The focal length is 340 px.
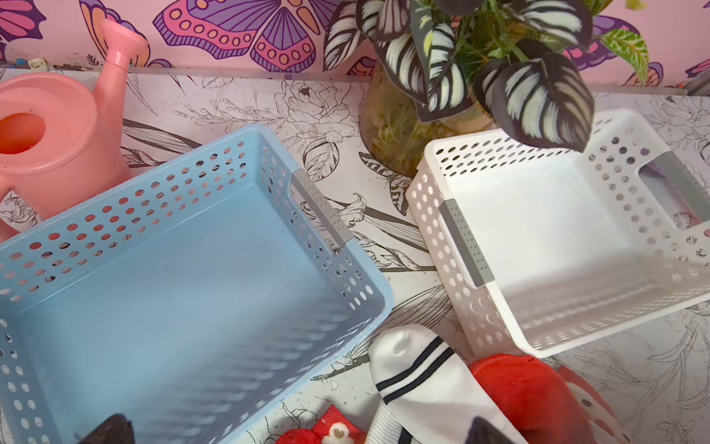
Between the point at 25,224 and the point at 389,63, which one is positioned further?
the point at 25,224

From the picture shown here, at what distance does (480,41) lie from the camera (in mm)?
270

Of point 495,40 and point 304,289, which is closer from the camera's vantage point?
point 495,40

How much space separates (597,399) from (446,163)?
0.264m

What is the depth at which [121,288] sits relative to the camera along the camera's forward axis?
0.971 feet

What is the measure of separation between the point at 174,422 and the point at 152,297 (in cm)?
11.0

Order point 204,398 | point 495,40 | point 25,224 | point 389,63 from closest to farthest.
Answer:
point 389,63 < point 495,40 < point 204,398 < point 25,224

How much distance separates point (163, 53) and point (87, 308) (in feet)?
1.125

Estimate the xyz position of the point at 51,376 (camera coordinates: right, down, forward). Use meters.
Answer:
(-0.267, 0.128, 0.248)

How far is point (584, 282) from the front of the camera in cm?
44.4

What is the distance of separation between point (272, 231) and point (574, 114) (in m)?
0.270

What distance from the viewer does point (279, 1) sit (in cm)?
43.3

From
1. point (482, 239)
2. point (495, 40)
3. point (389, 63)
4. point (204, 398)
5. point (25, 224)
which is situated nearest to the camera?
point (389, 63)

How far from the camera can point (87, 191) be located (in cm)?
25.9

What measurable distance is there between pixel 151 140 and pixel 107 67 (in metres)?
0.100

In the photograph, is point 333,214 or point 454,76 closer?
point 454,76

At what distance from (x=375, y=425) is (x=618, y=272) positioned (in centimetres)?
35.9

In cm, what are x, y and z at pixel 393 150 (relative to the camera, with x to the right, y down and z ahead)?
(4.2, -8.0, 42.6)

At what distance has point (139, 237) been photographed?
31.3cm

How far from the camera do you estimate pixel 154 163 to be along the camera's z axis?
1.210ft

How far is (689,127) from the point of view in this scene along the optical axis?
640mm

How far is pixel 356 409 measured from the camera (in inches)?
12.24

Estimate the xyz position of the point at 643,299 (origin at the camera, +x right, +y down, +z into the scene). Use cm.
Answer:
(32.5, 8.6, 44.5)
